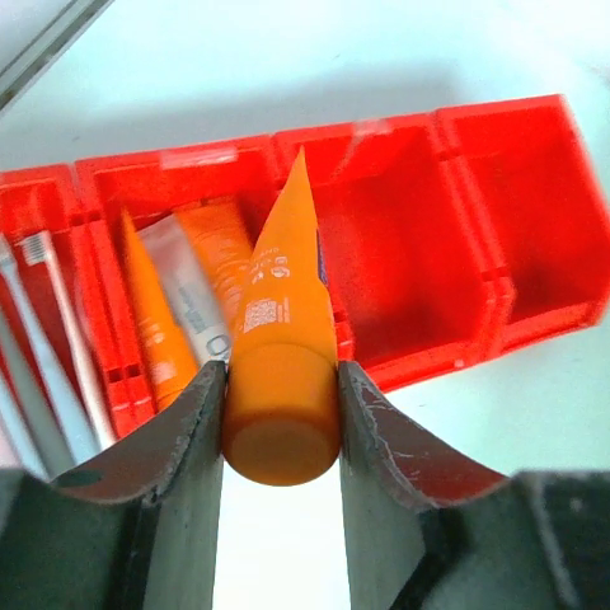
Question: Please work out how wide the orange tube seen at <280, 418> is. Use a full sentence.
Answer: A gripper closing on the orange tube seen at <280, 418> needs an opening of about 2.6 centimetres.

